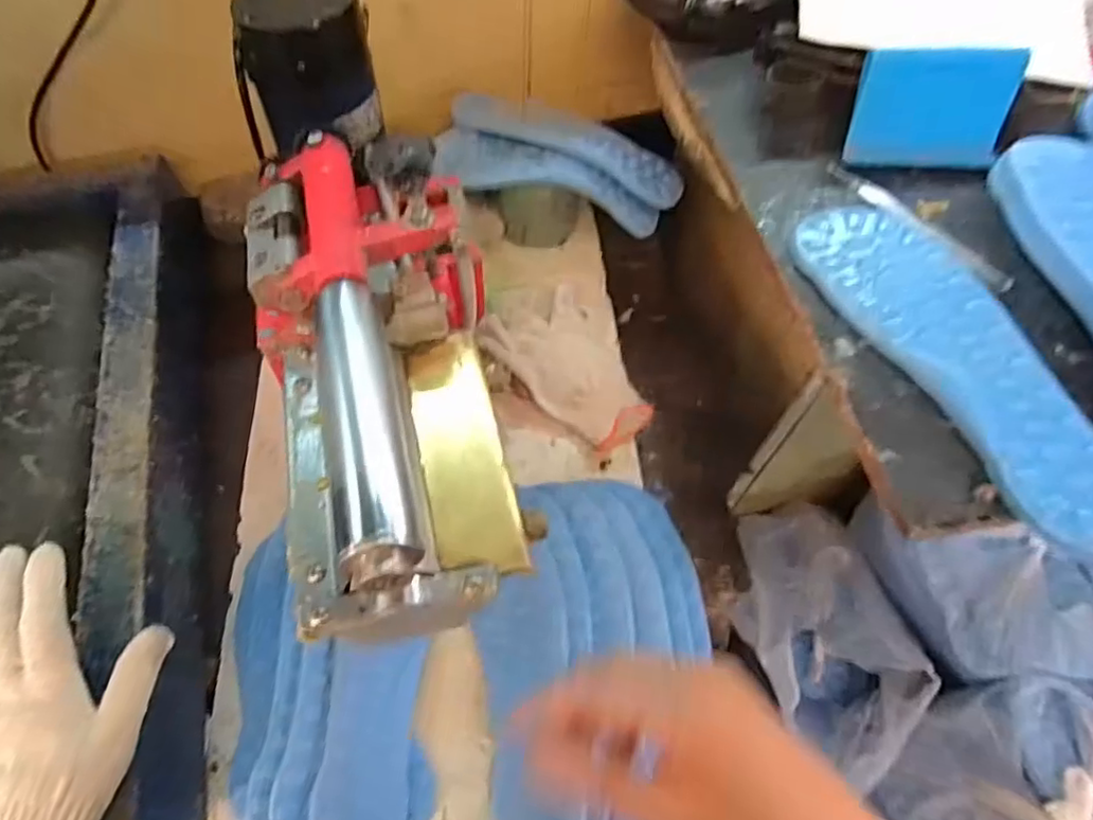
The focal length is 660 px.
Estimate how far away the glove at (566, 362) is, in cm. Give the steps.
Opposite edges: (496, 301), (631, 444)
Actual span ≈ 18.3 cm
Span in the image = √((631 − 496)² + (444 − 301)²) = 197 px
Depth = focal length × actual span ÷ span in the image = 660 × 18.3 ÷ 197 = 61.3 cm
